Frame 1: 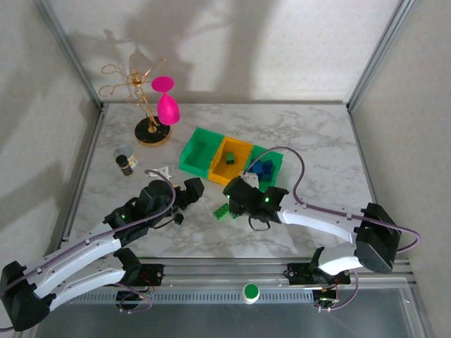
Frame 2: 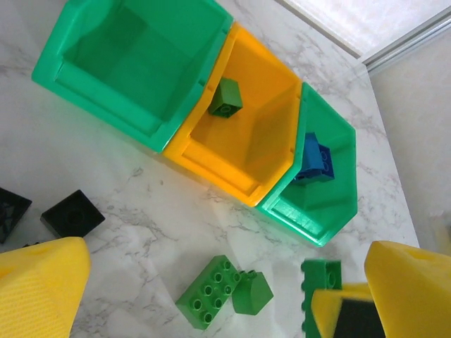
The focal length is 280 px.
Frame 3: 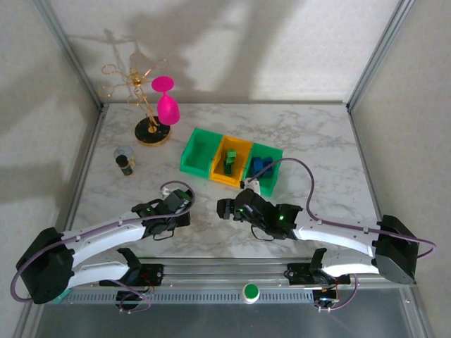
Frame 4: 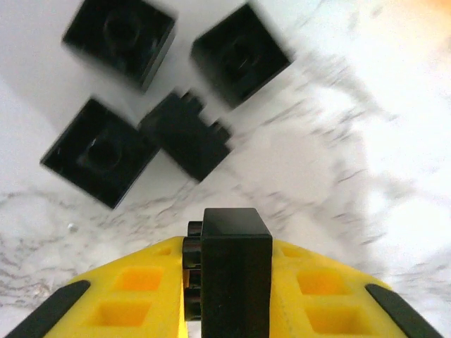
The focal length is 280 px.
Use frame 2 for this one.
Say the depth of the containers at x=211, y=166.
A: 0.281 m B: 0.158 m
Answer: A: 0.281 m
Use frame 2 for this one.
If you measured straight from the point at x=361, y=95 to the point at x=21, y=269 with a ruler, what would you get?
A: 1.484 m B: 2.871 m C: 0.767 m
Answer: C: 0.767 m
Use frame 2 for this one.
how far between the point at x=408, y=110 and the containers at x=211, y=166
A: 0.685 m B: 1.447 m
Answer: A: 0.685 m
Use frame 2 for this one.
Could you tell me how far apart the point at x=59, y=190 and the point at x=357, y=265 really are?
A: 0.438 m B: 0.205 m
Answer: A: 0.438 m
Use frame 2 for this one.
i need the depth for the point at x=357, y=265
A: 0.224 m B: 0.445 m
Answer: B: 0.445 m
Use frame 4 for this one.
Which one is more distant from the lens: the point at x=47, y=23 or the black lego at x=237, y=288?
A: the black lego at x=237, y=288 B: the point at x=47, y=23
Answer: B: the point at x=47, y=23
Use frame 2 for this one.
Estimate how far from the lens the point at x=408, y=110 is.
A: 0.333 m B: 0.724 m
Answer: B: 0.724 m
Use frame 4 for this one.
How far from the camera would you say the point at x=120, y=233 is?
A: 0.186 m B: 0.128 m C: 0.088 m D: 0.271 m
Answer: B: 0.128 m
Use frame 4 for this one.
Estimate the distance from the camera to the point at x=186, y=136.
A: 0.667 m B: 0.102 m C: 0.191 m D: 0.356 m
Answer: B: 0.102 m
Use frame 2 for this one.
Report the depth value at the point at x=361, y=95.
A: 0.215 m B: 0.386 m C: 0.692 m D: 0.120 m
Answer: C: 0.692 m
